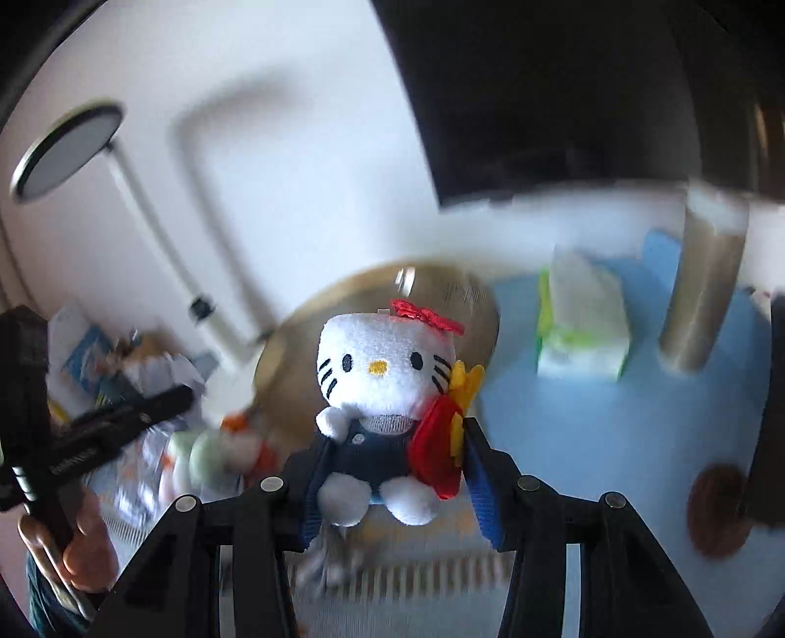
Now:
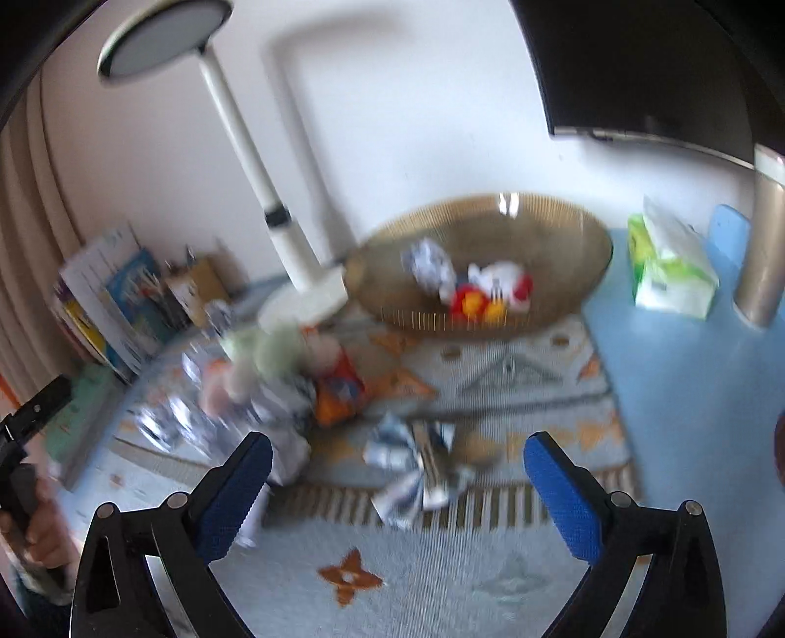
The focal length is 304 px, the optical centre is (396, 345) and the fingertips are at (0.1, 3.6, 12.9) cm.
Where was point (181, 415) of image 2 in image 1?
[147, 498]
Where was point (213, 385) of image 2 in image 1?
[165, 480]
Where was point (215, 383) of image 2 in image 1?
[166, 478]
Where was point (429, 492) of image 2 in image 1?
[332, 571]
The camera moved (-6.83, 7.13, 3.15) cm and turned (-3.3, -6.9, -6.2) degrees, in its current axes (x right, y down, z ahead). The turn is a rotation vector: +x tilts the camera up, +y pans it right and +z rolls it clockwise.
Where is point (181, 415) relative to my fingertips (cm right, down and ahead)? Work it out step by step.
In image 1: (147, 498)
Lens distortion: too large to triangulate
Depth ≈ 25.7 cm
Right of the camera ≈ -22.7 cm
Down from the camera ≈ 7.4 cm
From the fingertips = (right, down, depth) - fingertips = (-22.7, 7.4, 25.7) - (0.1, 3.6, 12.9) = (-22.8, 3.8, 12.8) cm
If I closed now, would that point be between the fingertips? no
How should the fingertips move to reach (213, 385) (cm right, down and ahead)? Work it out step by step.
In image 1: (165, 480)
Lens distortion: too large to triangulate
Depth ≈ 22.5 cm
Right of the camera ≈ -15.7 cm
Down from the camera ≈ 3.5 cm
From the fingertips = (right, down, depth) - fingertips = (-15.7, 3.5, 22.5) - (0.1, 3.6, 12.9) = (-15.8, -0.1, 9.6) cm
If I closed now, would that point be between the fingertips? no
